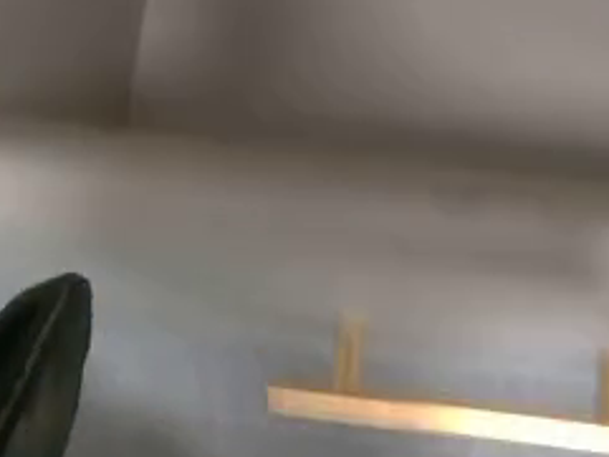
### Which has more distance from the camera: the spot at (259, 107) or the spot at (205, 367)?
spot at (205, 367)

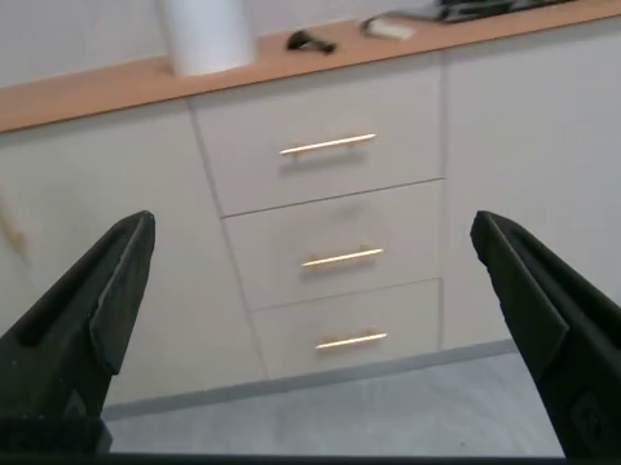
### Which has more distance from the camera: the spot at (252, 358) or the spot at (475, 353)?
spot at (475, 353)

